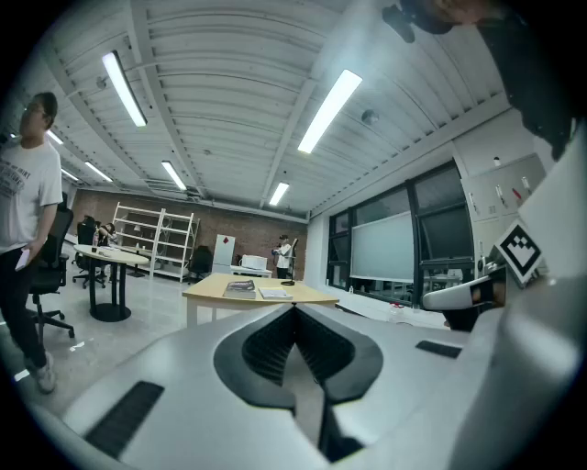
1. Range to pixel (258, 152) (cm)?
233.0 cm.
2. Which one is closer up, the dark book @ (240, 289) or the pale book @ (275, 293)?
The dark book.
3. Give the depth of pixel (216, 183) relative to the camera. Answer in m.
3.516 m.
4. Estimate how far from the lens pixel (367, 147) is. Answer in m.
1.880 m.
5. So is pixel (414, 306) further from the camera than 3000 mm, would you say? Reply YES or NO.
NO.
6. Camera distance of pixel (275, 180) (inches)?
128.0 in.
